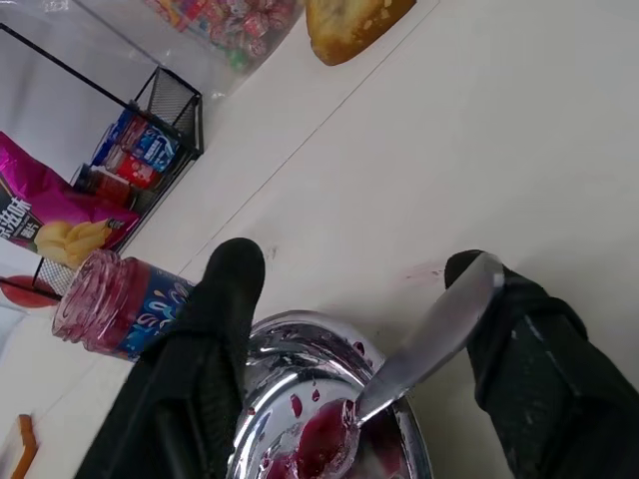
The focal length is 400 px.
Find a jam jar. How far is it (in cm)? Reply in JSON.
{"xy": [118, 303], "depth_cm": 21.6}
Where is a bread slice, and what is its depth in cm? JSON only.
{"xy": [342, 25], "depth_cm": 28.5}
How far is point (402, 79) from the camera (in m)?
0.232
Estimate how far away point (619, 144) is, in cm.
12.2
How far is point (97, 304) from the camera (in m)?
0.210
